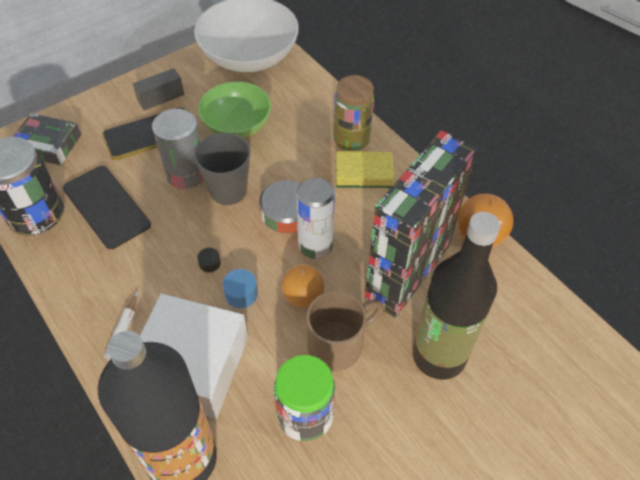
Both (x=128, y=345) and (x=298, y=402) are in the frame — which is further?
(x=298, y=402)

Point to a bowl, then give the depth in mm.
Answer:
[246, 34], 1312 mm

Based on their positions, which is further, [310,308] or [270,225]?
[270,225]

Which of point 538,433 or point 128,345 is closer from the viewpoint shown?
point 128,345

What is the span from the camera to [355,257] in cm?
101.8

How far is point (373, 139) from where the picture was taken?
3.806ft

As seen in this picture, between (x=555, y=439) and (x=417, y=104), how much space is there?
146.8 cm

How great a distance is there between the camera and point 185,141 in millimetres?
1005

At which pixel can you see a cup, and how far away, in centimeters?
[224, 160], 107.8 centimeters

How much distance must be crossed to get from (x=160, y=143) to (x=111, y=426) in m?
0.413

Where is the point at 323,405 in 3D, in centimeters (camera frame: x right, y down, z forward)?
(0.4, 19.3, 78.2)

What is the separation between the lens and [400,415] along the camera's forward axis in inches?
34.44

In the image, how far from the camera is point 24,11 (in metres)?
1.174

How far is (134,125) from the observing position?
3.819 feet

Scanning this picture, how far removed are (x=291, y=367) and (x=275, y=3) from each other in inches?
30.63

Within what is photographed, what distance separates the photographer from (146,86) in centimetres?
117.1

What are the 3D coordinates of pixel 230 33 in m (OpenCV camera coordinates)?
(-0.174, -0.401, 1.304)

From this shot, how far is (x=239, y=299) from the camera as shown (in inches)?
37.18

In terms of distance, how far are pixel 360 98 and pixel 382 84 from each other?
1203 millimetres
